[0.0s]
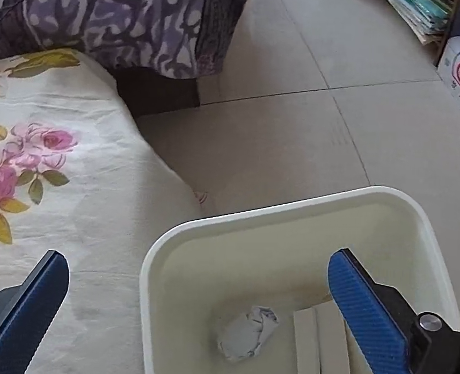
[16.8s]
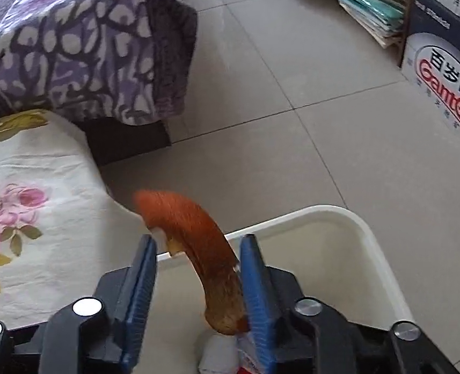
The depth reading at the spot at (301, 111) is 708 mm.
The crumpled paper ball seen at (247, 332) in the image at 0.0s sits 390 mm from the camera.
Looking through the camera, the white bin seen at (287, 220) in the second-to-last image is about 251 mm away.
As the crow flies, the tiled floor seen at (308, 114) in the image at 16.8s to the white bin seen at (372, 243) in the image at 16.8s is 498 mm.
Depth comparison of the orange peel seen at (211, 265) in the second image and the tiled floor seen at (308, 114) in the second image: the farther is the tiled floor.
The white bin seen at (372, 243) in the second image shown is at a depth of 247 mm.
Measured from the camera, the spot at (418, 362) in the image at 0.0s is 61 mm away.
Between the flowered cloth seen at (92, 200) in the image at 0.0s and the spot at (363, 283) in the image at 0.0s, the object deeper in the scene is the flowered cloth seen at (92, 200) in the image at 0.0s.
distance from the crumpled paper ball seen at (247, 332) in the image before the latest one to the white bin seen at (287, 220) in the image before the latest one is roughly 211 mm
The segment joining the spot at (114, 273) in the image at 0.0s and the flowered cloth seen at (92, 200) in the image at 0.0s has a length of 68 mm.
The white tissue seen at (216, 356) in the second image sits 404 mm from the camera.
